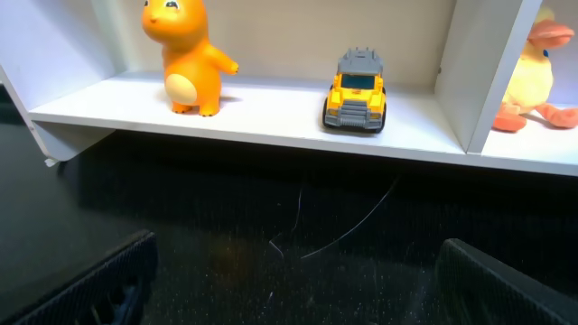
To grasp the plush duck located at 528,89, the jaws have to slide right.
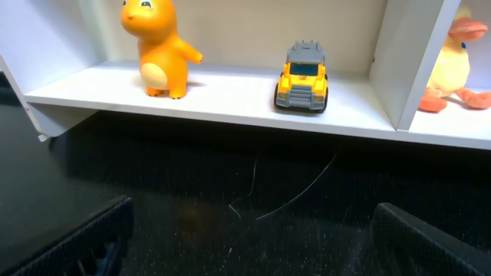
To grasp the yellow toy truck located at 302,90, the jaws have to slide right.
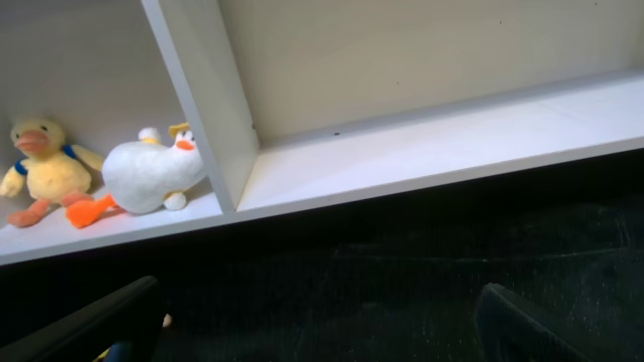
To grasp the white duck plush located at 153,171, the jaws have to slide left.
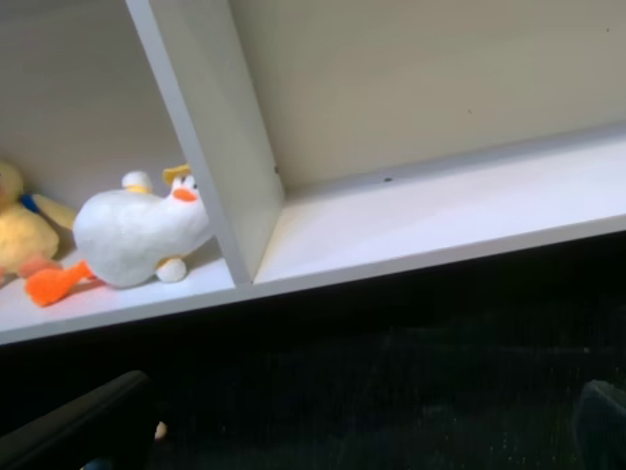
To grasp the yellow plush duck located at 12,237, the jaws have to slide left.
